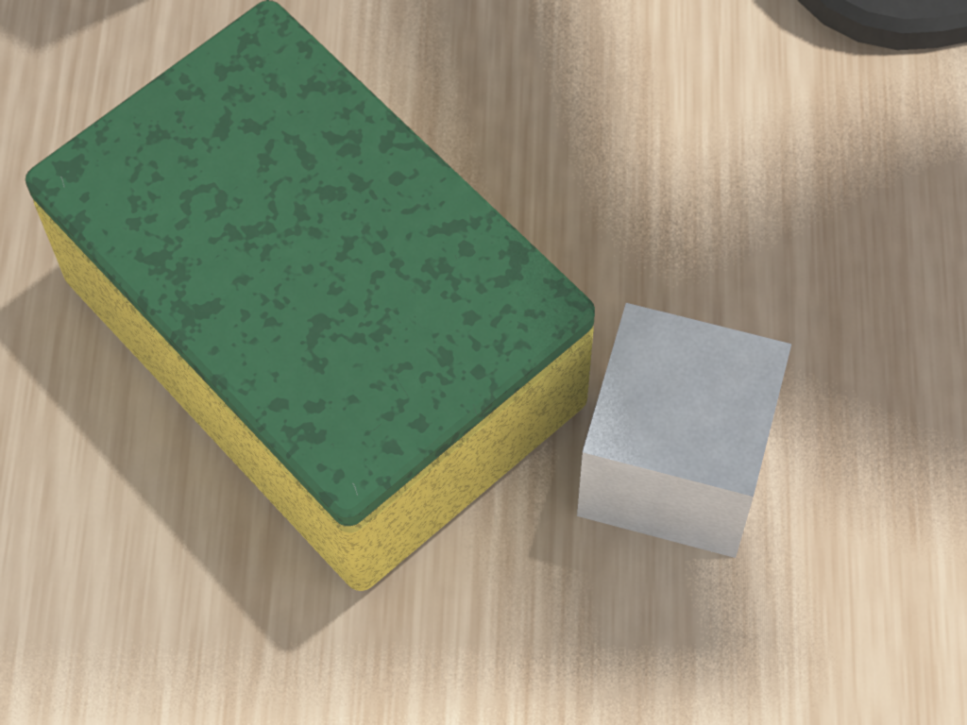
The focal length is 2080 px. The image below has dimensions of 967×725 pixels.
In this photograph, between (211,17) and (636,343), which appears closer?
(636,343)

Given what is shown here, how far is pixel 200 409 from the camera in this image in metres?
0.37

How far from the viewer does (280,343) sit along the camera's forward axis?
0.35m

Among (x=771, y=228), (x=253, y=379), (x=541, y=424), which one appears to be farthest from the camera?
(x=771, y=228)

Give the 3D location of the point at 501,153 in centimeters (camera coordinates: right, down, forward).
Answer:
(0.4, -4.1, 41.1)

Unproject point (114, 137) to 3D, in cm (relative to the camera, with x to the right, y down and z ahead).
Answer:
(-6.5, -4.0, 36.8)

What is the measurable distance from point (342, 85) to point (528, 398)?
66 mm

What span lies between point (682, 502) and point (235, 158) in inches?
3.89

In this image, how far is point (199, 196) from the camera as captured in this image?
362 millimetres

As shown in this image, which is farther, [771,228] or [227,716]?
[771,228]

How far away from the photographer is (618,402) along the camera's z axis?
35.5 cm

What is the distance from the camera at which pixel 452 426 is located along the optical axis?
34.3 centimetres

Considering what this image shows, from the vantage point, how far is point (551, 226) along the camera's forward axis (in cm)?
40.4

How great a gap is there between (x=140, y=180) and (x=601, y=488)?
0.10 m

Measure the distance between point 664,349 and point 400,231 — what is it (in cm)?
5.0

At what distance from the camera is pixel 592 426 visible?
35.3 centimetres

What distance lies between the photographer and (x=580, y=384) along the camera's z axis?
373 millimetres
